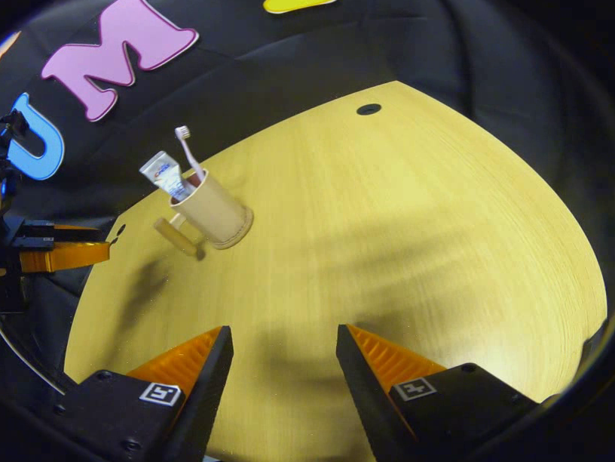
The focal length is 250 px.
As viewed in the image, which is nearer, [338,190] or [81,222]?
[338,190]

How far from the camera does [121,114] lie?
0.40 meters

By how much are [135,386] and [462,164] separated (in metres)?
0.37

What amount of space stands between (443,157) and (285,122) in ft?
1.37

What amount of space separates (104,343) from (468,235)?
66.5cm

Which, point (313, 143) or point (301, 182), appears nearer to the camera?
point (301, 182)

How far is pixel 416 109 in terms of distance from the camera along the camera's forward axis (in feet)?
1.22

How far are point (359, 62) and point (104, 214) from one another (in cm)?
102.1

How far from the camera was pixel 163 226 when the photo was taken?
31.1 centimetres

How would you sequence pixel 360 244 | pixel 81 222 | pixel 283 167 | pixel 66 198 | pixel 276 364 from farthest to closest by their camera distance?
pixel 81 222
pixel 66 198
pixel 283 167
pixel 360 244
pixel 276 364

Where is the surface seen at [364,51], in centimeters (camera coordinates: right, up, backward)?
(15.5, 46.6, -40.6)

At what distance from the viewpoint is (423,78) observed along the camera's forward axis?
1.445ft

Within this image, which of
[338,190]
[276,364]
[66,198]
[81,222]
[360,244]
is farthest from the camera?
[81,222]

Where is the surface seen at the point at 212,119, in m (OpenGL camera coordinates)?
(-0.228, 0.319, -0.516)

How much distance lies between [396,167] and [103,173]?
2.581 feet

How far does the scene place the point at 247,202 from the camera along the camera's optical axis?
1.334 ft

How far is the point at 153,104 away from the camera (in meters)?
0.42

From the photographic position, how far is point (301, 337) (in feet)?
0.72

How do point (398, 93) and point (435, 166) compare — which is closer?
point (435, 166)

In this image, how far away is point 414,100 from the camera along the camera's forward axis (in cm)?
39.2

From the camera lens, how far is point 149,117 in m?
0.44

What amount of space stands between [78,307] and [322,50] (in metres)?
1.05

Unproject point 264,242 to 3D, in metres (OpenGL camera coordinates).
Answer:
(-0.059, -0.018, -0.326)
